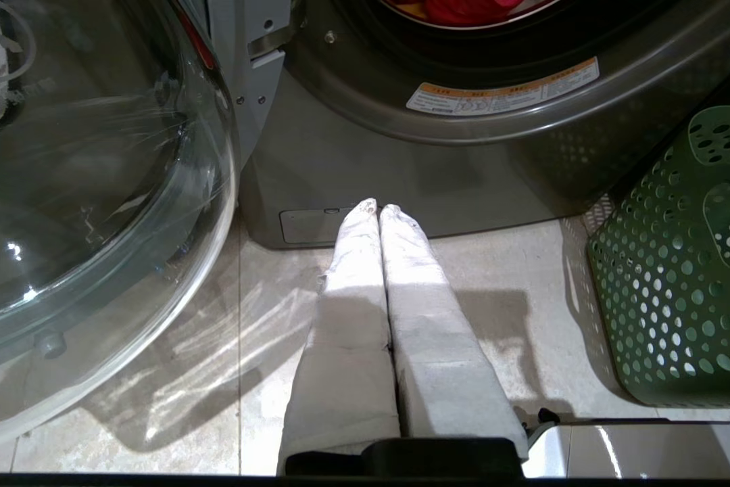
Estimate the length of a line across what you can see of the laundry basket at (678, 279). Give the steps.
True size ≈ 37.1 cm
Edges: (678, 135), (678, 406)
Size in pixels = 406 − 135 = 271 px
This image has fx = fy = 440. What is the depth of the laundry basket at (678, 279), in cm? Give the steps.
Depth = focal length × true size / size in pixels = 440 × 37.1 / 271 = 60.2 cm
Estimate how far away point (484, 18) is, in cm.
55.8
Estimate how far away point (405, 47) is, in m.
0.47
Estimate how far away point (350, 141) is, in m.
0.55
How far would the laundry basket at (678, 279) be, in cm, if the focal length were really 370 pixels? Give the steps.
Depth = focal length × true size / size in pixels = 370 × 37.1 / 271 = 50.7 cm
